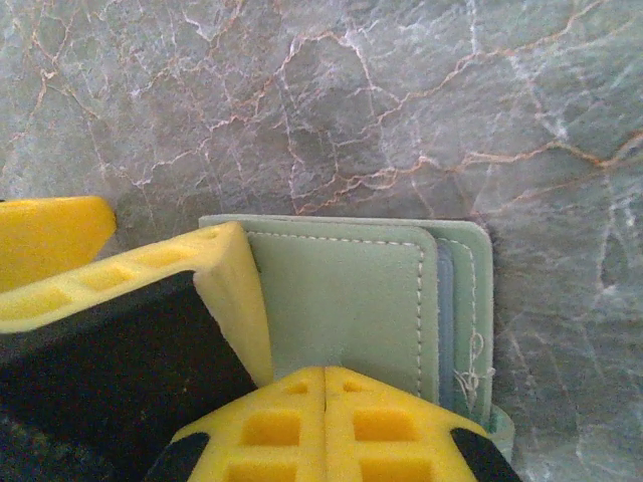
Let me know the depth of the spot at (454, 180). I need it in mm. Leave out the unit.
Answer:
84
How far off is the spot at (407, 435) from whoever took this picture in mm? Leave out the unit.
Answer:
70
Let me know the depth of the spot at (360, 309). I need it in mm. Leave out the unit.
Answer:
89
Which is at a greater distance from the camera, the spot at (190, 446) or the spot at (481, 314)?
Answer:
spot at (481, 314)
the depth at the spot at (619, 335) in mm? Leave out the unit.
Answer:
73
For this image, determine the depth of the spot at (572, 182). I need it in mm. Leave out the unit.
Answer:
72
